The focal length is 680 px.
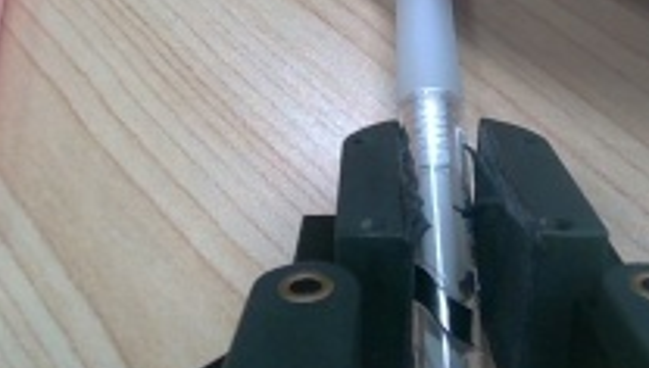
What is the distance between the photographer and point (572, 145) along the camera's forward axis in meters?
0.117

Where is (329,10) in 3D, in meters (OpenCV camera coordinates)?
(0.001, -0.036, 0.140)

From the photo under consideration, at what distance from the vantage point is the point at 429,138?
0.094 metres

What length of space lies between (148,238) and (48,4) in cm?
6.5

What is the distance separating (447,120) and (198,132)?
0.174 feet

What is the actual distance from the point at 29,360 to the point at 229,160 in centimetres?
4.5

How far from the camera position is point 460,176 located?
0.091 m

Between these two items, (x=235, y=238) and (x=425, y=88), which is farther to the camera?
(x=235, y=238)

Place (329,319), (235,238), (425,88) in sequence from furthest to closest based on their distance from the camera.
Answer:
(235,238)
(425,88)
(329,319)

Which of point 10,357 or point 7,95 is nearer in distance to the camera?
point 10,357

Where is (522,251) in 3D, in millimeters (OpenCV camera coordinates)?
(21, 7, 71)

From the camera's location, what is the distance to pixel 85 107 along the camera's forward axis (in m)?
0.136

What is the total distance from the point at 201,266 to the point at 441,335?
0.160 ft

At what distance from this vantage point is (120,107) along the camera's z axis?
0.134m

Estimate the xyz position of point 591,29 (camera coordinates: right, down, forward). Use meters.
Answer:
(0.053, -0.031, 0.128)

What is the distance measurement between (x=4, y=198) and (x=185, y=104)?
0.118 feet

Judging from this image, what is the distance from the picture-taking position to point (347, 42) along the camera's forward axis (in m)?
0.135

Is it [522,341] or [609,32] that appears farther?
[609,32]

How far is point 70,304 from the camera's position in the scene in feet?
0.381

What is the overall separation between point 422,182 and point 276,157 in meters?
0.040

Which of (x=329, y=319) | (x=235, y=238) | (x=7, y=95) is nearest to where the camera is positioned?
(x=329, y=319)

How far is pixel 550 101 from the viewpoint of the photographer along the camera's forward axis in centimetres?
12.2

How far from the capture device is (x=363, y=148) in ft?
0.301
